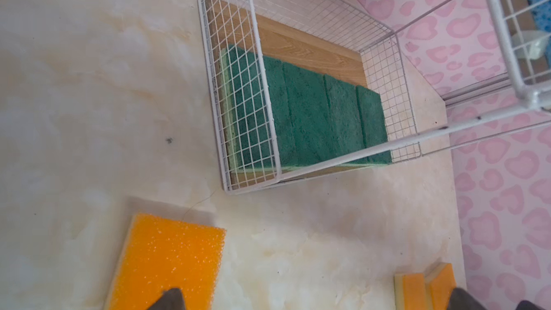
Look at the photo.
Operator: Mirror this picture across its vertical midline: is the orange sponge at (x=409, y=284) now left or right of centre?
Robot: left
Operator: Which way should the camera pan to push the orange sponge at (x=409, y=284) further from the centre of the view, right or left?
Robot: left
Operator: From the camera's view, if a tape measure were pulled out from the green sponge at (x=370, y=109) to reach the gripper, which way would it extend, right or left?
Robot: left
